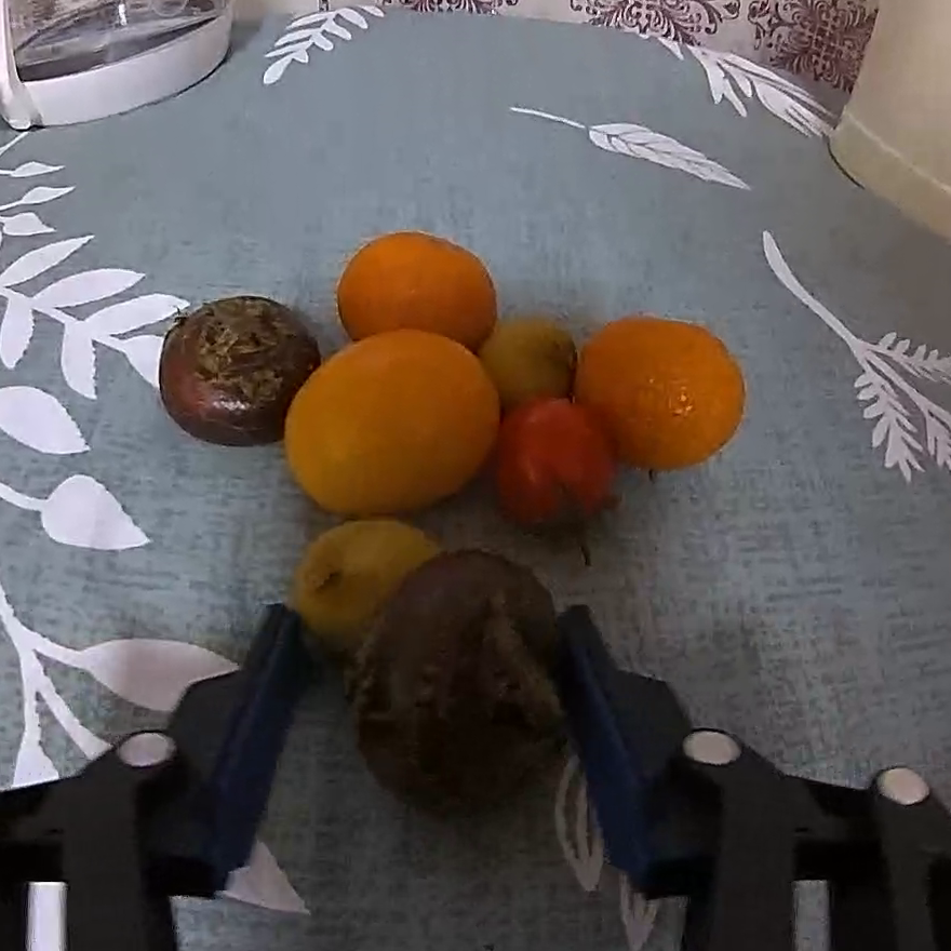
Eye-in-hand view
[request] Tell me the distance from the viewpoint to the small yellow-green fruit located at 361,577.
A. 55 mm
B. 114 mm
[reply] B
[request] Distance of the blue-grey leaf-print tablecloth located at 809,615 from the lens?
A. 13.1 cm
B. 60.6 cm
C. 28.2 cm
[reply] A
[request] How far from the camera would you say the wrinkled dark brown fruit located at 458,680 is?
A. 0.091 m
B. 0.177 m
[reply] A
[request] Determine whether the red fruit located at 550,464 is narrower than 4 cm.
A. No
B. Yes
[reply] B
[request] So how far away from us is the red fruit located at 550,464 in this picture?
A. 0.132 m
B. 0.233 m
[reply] A
